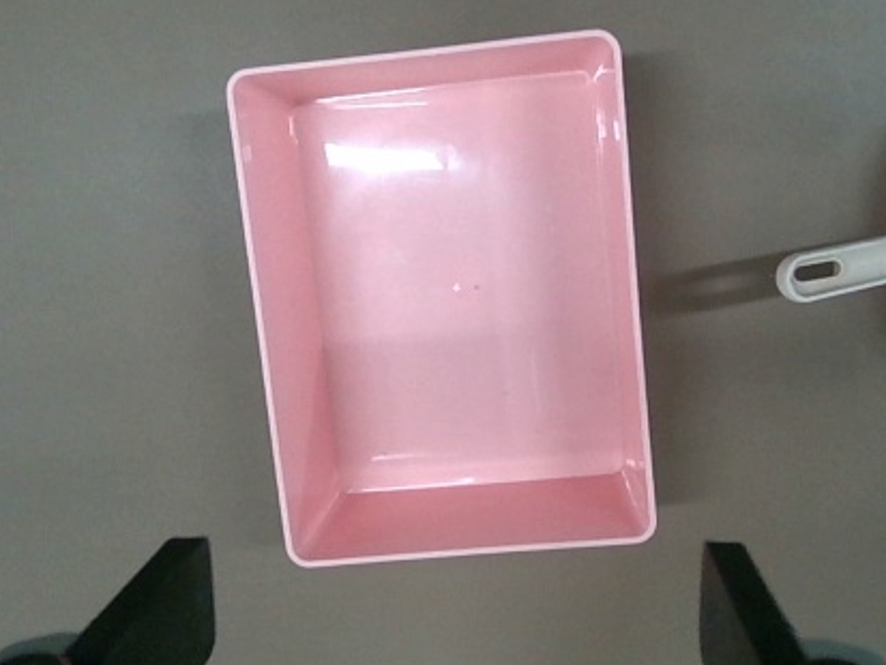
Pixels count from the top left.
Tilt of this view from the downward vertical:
11 degrees
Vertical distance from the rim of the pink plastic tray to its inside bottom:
89 millimeters
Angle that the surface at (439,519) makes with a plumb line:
6 degrees
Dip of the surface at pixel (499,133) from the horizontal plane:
0 degrees
